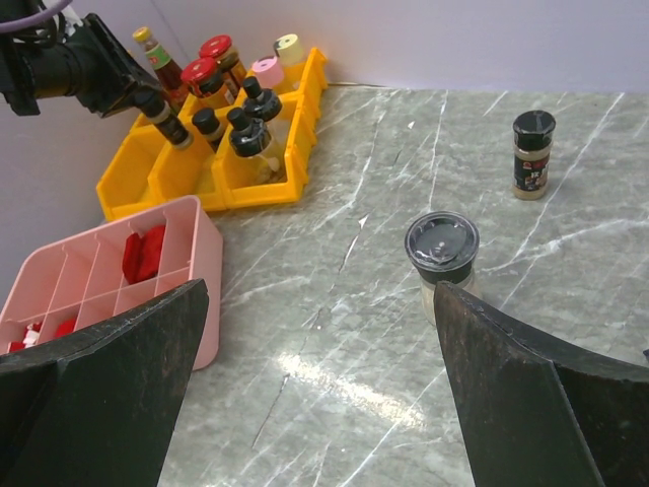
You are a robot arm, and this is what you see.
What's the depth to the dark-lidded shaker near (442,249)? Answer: Estimated at 33.5cm.
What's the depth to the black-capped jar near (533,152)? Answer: Estimated at 43.1cm.
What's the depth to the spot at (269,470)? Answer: Estimated at 40.2cm.
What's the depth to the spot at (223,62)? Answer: Estimated at 70.2cm.
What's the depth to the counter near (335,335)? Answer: Estimated at 46.6cm.
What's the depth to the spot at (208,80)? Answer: Estimated at 67.2cm.
